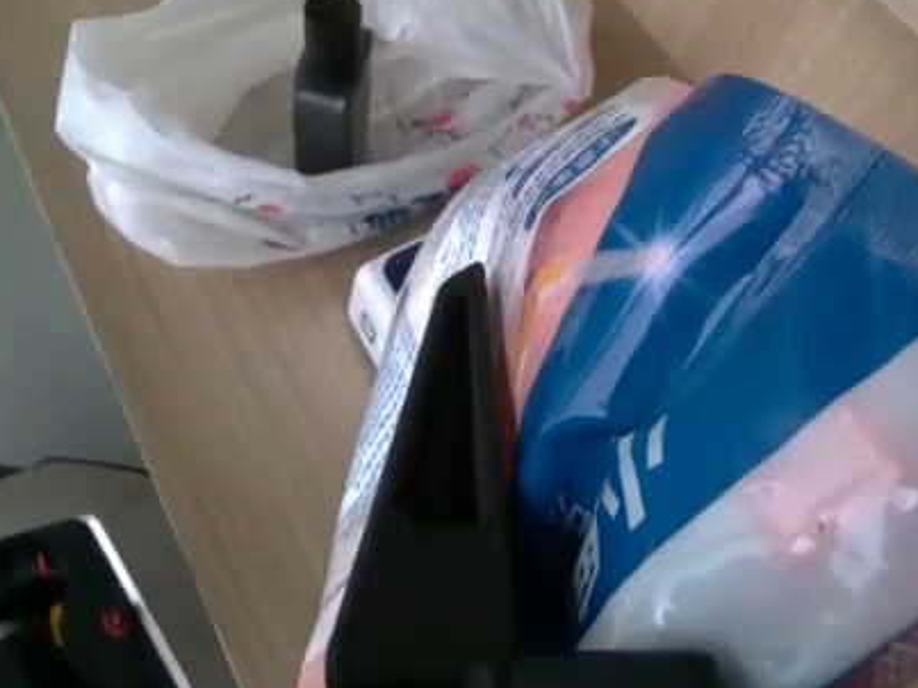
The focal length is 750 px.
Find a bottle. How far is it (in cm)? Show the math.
Location: (331, 76)
Endpoints: (297, 71), (368, 74)
Size in the image = √((368 − 297)² + (74 − 71)²) = 71 px
Physical size ≈ 3.9 cm
Depth = focal length × physical size ÷ size in the image = 750 × 3.9 ÷ 71 = 41.2 cm
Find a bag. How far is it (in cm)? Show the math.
Location: (493, 7)
Endpoints: (90, 172), (588, 6)
Size in the image = √((588 − 90)² + (172 − 6)²) = 525 px
Physical size ≈ 33.8 cm
Depth = focal length × physical size ÷ size in the image = 750 × 33.8 ÷ 525 = 48.3 cm
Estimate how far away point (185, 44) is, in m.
0.489
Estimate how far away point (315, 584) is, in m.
0.396
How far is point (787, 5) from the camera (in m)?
0.467
